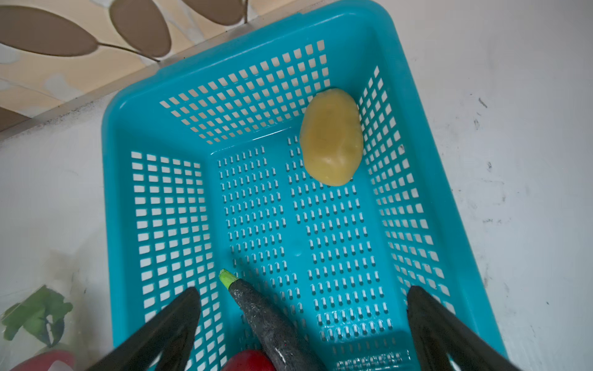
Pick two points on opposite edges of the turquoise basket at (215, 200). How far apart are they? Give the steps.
Physical size ≈ 26.4 cm
Edges: (110, 282), (443, 169)
Apparent size = √((443 − 110)² + (282 − 169)²) = 352 px
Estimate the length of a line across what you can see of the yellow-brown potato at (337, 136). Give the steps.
Physical size ≈ 6.3 cm
Edges: (300, 143), (361, 132)
Apparent size = √((361 − 300)² + (143 − 132)²) = 62 px
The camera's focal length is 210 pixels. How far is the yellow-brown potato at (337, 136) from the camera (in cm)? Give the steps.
Distance from the camera = focal length × physical size / apparent size = 210 × 6.3 / 62 = 21.3 cm
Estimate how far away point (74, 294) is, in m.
0.30
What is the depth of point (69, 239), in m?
0.31
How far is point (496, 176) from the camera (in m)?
0.22
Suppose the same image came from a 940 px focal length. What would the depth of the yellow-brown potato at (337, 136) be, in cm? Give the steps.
Distance from the camera = focal length × physical size / apparent size = 940 × 6.3 / 62 = 95.5 cm
